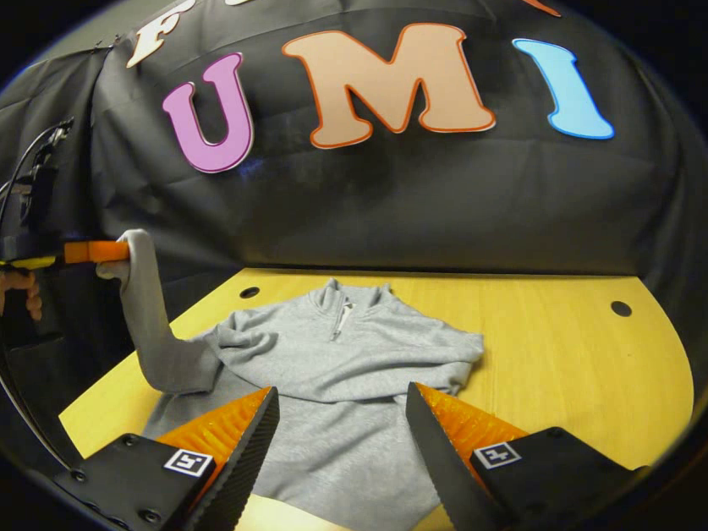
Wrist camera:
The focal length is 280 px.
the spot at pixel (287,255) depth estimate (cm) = 65.5
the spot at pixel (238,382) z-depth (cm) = 33.7
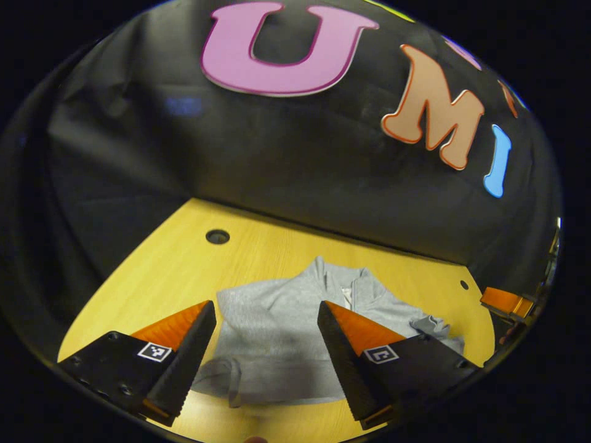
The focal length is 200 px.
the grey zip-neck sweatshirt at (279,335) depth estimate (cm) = 24.1
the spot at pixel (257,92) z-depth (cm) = 23.8
